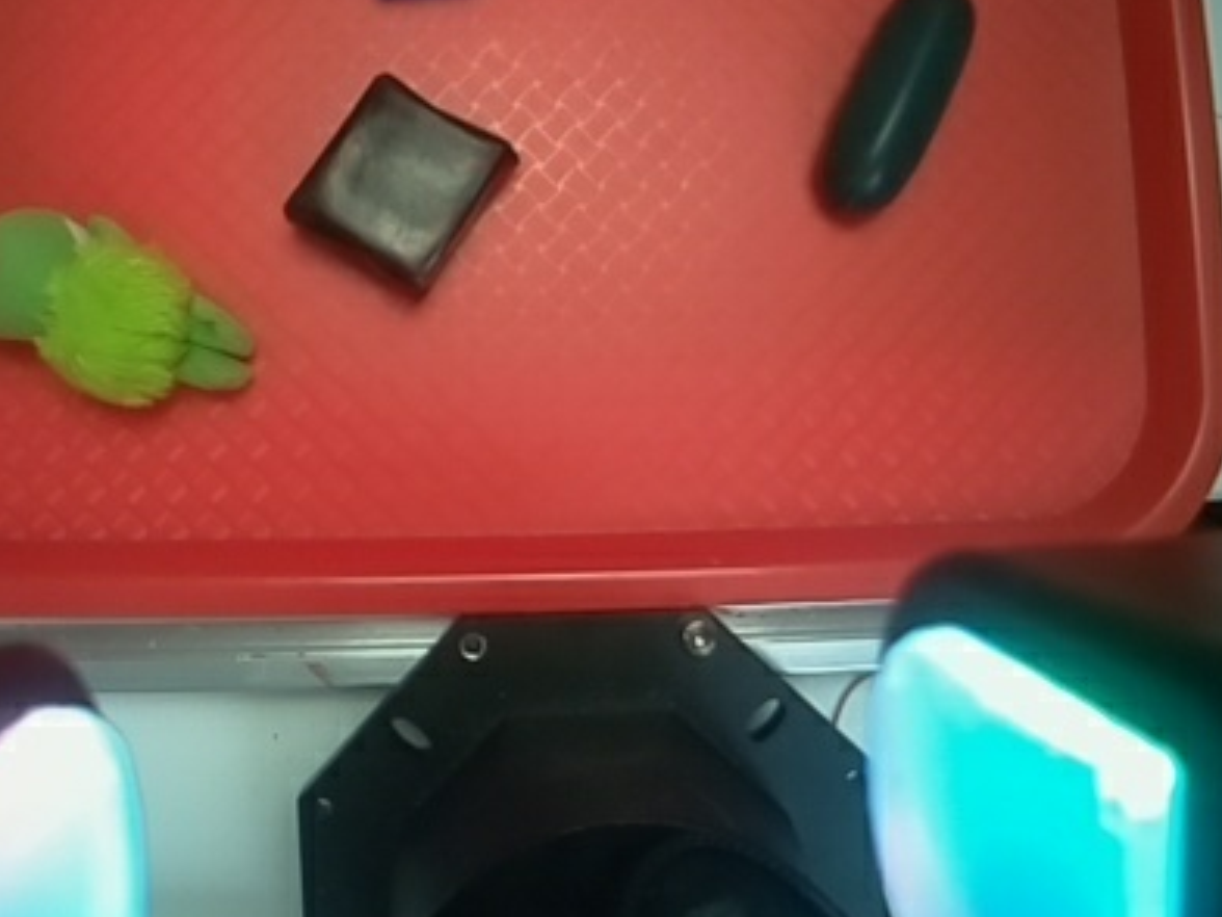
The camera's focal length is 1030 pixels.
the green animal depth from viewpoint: 9.6in
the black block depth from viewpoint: 10.4in
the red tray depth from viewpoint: 11.0in
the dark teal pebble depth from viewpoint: 10.7in
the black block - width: 1.6in
